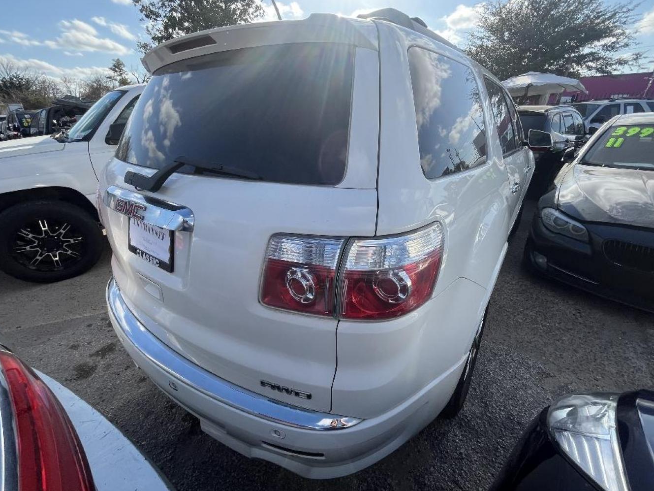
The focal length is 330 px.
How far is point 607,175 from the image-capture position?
11.1ft

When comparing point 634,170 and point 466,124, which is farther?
point 634,170

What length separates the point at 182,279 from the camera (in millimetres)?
1277

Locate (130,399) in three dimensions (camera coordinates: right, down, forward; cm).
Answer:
(-122, 96, 211)

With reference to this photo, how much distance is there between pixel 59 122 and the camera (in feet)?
19.2

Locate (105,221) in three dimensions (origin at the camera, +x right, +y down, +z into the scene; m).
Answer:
(-1.19, -0.13, 1.83)

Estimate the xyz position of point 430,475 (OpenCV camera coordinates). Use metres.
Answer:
(0.51, 1.12, 1.63)

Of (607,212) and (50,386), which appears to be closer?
(50,386)

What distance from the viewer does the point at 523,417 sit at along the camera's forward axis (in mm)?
1924

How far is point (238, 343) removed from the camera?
121cm

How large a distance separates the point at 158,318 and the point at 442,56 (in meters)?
1.78

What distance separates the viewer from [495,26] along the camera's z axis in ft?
58.3

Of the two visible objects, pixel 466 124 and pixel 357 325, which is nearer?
pixel 357 325

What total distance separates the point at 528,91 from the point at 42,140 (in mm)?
15666

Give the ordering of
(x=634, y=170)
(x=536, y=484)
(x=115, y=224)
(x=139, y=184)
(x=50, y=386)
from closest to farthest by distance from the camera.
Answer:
(x=536, y=484) → (x=50, y=386) → (x=139, y=184) → (x=115, y=224) → (x=634, y=170)

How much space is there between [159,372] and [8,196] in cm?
312

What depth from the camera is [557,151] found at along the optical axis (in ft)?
18.7

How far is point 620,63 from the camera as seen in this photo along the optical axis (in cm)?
1739

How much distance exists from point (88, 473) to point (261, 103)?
1.23 metres

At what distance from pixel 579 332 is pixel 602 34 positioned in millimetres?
20836

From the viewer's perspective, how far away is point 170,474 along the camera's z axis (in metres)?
1.68

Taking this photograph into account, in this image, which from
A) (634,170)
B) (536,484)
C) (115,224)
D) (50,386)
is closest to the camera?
(536,484)

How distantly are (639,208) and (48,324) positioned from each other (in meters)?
5.06
